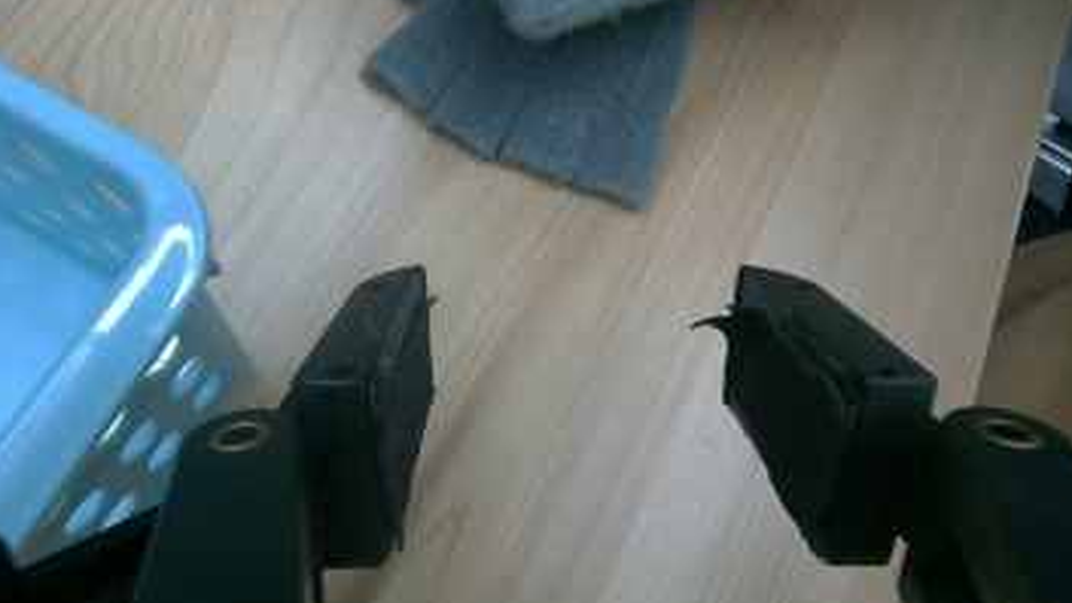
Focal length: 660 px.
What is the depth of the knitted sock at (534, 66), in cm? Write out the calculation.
Real span: about 9.1 cm
Endpoints: (397, 31), (671, 102)
Apparent span = sqrt((671 - 397)^2 + (102 - 31)^2) = 283 px
Distance = focal length * real span / apparent span = 660 * 9.1 / 283 = 21.2 cm
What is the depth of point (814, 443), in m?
0.08
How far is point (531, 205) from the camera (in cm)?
20.0
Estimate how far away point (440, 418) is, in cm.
17.5
